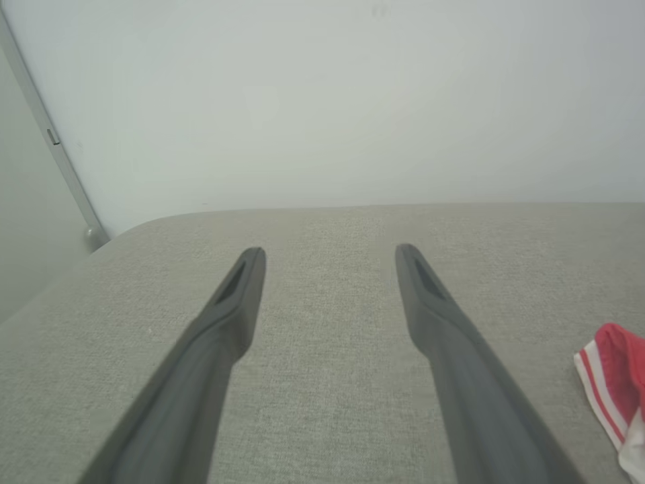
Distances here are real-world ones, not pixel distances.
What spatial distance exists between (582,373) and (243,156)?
2.000ft

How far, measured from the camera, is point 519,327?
234 millimetres

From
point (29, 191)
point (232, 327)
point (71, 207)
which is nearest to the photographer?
point (232, 327)

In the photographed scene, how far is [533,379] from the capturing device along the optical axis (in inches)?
7.87

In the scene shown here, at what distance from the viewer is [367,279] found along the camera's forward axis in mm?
306

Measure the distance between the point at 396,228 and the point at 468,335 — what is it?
32.5 centimetres

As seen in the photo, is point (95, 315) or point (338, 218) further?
point (338, 218)

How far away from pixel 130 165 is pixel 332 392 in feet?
2.262

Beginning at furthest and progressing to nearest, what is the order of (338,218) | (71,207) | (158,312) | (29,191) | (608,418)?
(71,207), (29,191), (338,218), (158,312), (608,418)

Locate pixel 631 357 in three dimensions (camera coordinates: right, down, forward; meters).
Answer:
(0.170, 0.064, 0.163)

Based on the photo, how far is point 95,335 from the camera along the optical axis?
0.960 ft

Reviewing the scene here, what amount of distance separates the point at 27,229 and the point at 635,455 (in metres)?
0.888

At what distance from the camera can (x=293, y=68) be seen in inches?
21.51

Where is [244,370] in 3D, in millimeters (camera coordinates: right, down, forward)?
(-54, 91, 237)

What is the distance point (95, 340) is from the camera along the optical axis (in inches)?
11.29

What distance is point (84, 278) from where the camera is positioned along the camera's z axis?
38.8 centimetres

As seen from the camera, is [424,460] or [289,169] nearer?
[424,460]

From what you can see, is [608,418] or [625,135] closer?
[608,418]

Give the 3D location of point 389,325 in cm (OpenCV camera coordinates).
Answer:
(5.2, 6.5, 25.3)

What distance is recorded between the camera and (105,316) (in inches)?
12.32

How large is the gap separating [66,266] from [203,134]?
420mm

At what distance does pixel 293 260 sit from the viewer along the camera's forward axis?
1.146 ft

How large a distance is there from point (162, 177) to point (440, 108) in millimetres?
568
